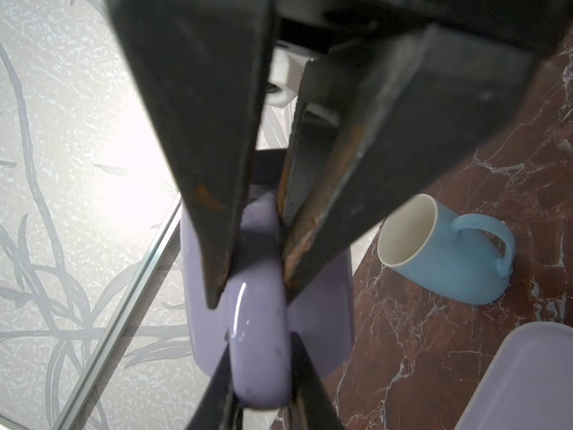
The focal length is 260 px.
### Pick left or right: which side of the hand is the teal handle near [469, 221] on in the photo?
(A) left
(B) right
B

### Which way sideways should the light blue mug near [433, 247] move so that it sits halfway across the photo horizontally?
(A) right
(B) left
B

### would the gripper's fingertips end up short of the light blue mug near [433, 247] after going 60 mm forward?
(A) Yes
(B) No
A

